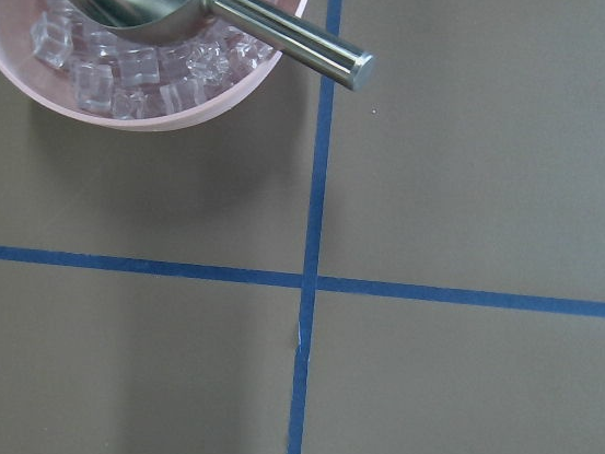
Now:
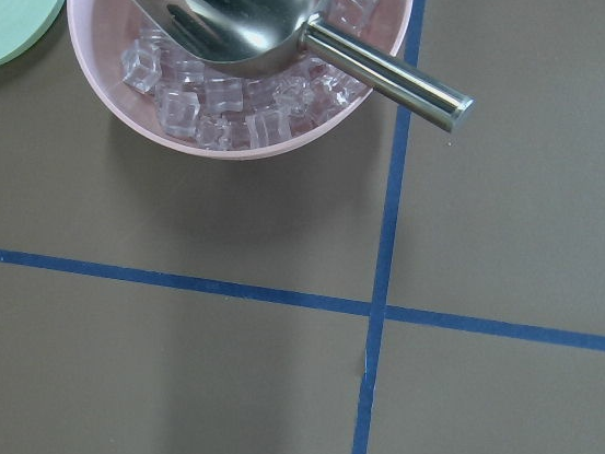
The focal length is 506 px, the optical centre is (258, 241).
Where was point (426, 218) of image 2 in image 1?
[353, 187]
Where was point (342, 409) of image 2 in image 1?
[278, 383]
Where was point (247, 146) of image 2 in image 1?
[163, 116]
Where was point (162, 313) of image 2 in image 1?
[92, 296]
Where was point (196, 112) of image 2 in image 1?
[109, 84]
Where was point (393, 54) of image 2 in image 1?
[298, 14]
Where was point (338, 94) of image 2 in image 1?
[253, 61]
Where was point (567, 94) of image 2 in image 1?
[487, 58]
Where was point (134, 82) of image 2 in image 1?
[46, 57]
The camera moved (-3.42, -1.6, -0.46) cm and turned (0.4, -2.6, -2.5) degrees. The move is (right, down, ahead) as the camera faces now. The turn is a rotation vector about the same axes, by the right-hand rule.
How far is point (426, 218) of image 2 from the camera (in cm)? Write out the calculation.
Match in image 1: (353, 187)
Lens distortion: small
Without the rotation = (353, 187) rotated by (-0.4, 2.6, 2.5) degrees = (379, 195)
Disparity in x = 379 − 426 = -47 px
Pixels from centre = 379 − 258 = 121 px
Depth = (focal length × move right − pixels from centre × move ahead) ÷ disparity = (506 × (-3.42) − 121 × (-0.46)) ÷ (-47) = (-1730.52 − (-55.66)) ÷ (-47) = -1674.86 ÷ (-47) = 35.6 cm
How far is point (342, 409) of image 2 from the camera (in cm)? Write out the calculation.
Match in image 1: (278, 383)
Lens distortion: small
Without the rotation = (278, 383) rotated by (-0.4, 2.6, 2.5) degrees = (295, 388)
Disparity in x = 295 − 342 = -47 px
Pixels from centre = 295 − 258 = 37 px
Depth = (focal length × move right − pixels from centre × move ahead) ÷ disparity = (506 × (-3.42) − 37 × (-0.46)) ÷ (-47) = (-1730.52 − (-17.02)) ÷ (-47) = -1713.5 ÷ (-47) = 36.5 cm
